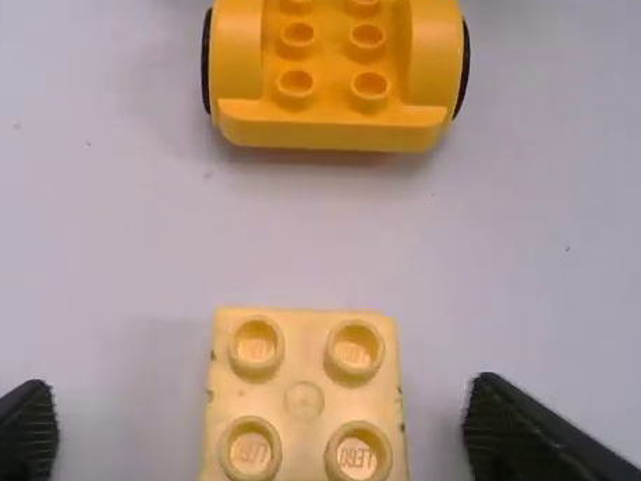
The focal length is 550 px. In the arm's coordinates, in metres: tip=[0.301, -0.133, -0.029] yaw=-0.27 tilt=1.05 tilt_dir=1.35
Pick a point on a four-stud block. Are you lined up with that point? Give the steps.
Four-stud block: at (303, 400)
Where the gripper would land if it went straight down: (261, 407)
Gap right in the picture: about 0.008 m
Gap up in the picture: about -0.002 m
Picture right, in the arm's axes = (cos(yaw), sin(yaw)) = (cos(-0.27), sin(-0.27)) = (0.964, -0.267)
Picture up, in the arm's axes = (-sin(yaw), cos(yaw)) = (0.267, 0.964)
Move = gap right * picture right + gap up * picture up = 0.008 * (0.964, -0.267) + (-0.002) * (0.267, 0.964) = (0.007, -0.004) m
New position = tip + move = (0.301, -0.133) + (0.007, -0.004) = (0.308, -0.137) m
Distance to move = sqrt(0.007^2 + (-0.004)^2) = 0.008 m
Lined up (within 0.02 m)? 0.008 < 0.02, so yes
